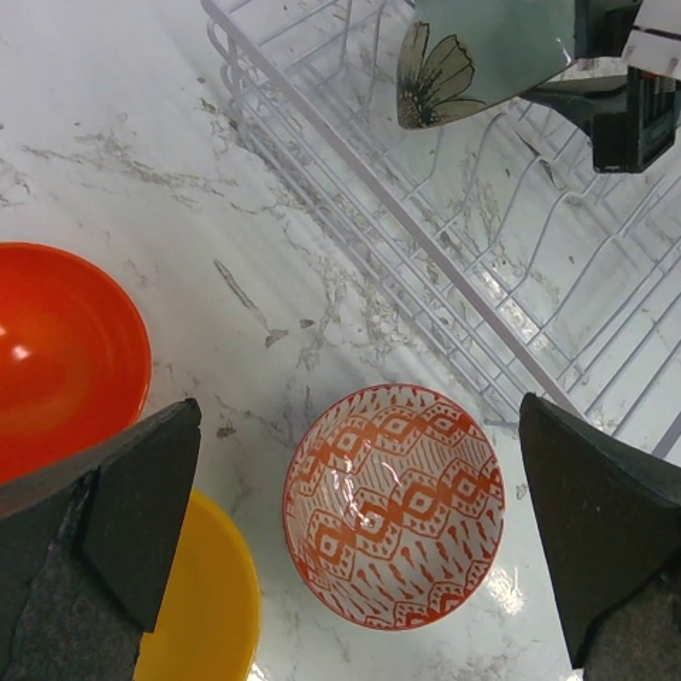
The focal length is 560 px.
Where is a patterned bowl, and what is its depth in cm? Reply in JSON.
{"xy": [395, 490], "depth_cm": 32.1}
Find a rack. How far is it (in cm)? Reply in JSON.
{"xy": [606, 294], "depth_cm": 40.8}
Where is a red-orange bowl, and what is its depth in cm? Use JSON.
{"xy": [26, 351], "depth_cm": 26.7}
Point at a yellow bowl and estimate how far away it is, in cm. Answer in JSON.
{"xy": [203, 639], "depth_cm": 24.5}
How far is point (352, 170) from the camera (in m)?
0.368
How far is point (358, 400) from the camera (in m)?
0.284
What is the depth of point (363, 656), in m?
0.308
